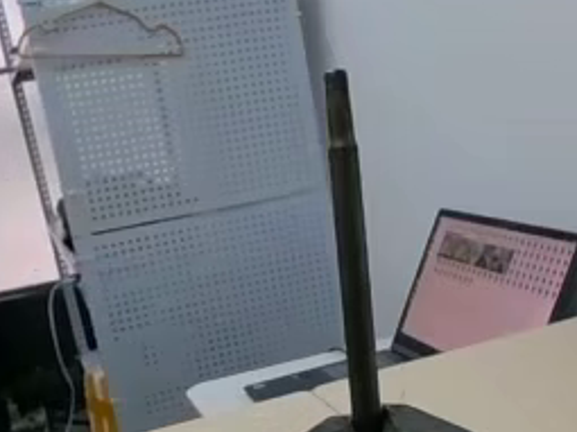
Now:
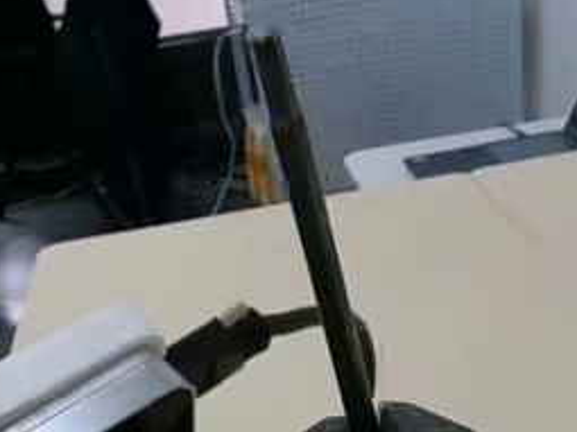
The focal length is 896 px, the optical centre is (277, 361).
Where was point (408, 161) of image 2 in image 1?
[248, 388]
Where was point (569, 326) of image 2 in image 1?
out of view
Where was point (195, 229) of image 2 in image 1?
out of view
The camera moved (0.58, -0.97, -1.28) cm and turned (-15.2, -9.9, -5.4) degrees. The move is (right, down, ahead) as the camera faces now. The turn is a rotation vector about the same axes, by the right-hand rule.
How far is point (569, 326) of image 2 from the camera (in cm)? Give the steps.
Match in image 1: out of view, so can't triangulate
Depth by eye ≈ 52.8 cm
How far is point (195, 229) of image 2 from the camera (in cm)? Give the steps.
Match in image 1: out of view, so can't triangulate
Depth by eye ≈ 74.0 cm
